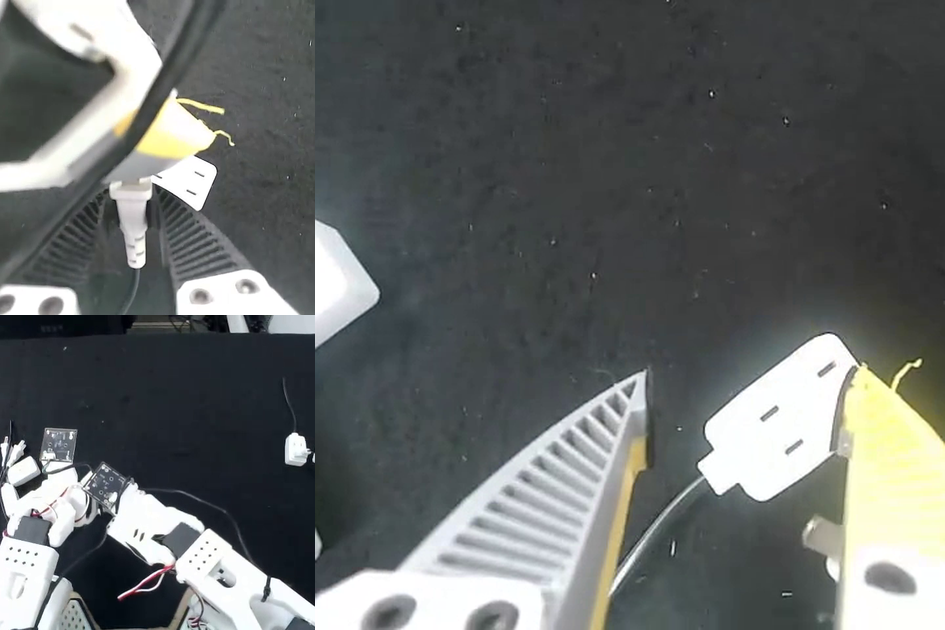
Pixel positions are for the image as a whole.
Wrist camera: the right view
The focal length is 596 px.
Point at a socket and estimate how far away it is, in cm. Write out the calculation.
Pixel: (776, 420)
Edges: (753, 383), (816, 466)
Apparent size = sqrt((816 - 753)^2 + (466 - 383)^2) = 104 px
Real size: about 3.1 cm
Depth = focal length * real size / apparent size = 596 * 3.1 / 104 = 17.8 cm
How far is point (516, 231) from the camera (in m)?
0.200
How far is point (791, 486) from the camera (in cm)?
19.1
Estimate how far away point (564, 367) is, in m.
0.192
